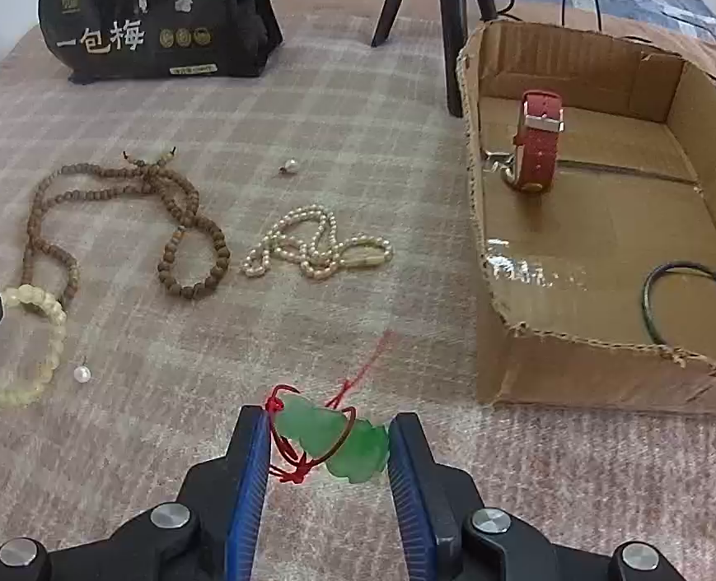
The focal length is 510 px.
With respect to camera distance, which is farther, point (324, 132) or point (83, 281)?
point (324, 132)

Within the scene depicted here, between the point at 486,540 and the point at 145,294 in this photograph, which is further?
the point at 145,294

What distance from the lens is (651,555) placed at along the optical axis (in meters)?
0.068

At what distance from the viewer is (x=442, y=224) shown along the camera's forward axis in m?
0.273

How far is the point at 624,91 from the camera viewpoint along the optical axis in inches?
12.61

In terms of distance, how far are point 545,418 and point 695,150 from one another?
23.0 cm

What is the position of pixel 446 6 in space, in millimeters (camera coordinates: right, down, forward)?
(67, -204, 321)

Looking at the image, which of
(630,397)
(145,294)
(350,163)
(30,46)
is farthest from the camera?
(30,46)

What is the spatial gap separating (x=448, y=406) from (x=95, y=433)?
0.521 feet

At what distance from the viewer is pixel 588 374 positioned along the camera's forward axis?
0.519ft

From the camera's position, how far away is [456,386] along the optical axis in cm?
21.2

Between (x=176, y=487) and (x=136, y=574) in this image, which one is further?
(x=176, y=487)

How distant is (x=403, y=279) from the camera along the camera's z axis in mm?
250

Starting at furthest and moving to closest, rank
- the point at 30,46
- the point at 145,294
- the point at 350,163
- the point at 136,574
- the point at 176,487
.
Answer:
the point at 30,46 > the point at 350,163 > the point at 145,294 > the point at 176,487 > the point at 136,574

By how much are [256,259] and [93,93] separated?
12.01 inches

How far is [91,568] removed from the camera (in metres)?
0.067

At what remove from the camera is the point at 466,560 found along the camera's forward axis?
0.248 ft

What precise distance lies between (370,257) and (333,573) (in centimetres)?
15.1

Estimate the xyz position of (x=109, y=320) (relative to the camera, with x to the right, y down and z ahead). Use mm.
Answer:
(-130, 16, 244)

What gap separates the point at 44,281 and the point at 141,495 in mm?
156

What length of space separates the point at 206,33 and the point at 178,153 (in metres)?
0.122

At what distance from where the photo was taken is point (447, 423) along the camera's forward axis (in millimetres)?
201

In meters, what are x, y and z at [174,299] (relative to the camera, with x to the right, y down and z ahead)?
(-0.095, 0.005, 0.250)
